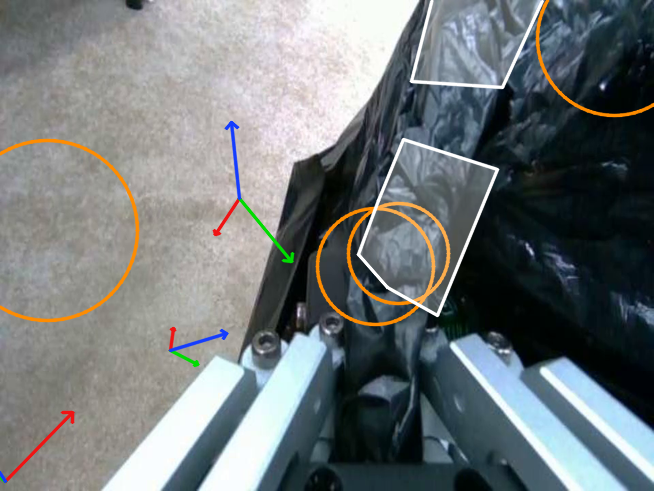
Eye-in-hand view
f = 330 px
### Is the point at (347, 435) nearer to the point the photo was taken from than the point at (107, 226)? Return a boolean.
True

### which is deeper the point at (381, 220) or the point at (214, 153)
point at (214, 153)

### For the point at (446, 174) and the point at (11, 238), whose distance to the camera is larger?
point at (11, 238)

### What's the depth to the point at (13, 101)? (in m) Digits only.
0.430

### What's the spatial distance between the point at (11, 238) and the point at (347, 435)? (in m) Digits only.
0.449

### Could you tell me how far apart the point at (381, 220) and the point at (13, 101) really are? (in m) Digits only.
0.557

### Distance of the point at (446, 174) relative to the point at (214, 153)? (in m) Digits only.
0.461

